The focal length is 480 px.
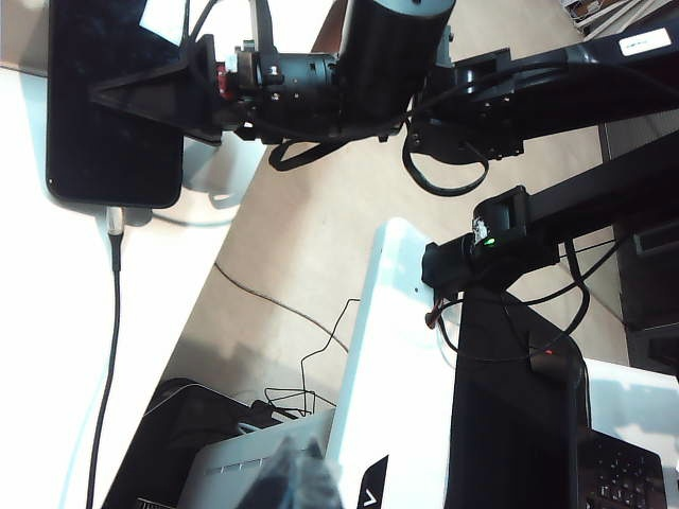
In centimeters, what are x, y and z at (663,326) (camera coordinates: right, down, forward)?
(180.4, 40.2, 277.3)

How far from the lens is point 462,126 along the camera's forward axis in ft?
1.100

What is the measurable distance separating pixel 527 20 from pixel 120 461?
3.752 m

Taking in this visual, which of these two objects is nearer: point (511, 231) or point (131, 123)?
point (131, 123)

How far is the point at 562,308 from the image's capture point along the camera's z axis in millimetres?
2422

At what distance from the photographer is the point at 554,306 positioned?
7.731ft

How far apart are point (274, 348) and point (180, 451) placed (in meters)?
0.372

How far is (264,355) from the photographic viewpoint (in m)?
1.228

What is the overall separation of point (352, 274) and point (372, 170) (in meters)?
0.451

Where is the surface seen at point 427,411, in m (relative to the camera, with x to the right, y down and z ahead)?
(0.079, 0.158, 0.488)

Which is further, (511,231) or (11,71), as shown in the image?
(511,231)

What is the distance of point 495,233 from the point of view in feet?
1.546

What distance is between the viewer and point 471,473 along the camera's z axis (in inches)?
19.54

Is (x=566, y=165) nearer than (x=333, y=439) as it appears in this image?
No

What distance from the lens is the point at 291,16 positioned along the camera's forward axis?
543 millimetres

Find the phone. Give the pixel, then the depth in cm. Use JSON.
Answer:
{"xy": [115, 159], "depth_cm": 32.2}

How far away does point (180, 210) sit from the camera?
0.372 metres

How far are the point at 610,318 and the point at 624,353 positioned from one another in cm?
21.0
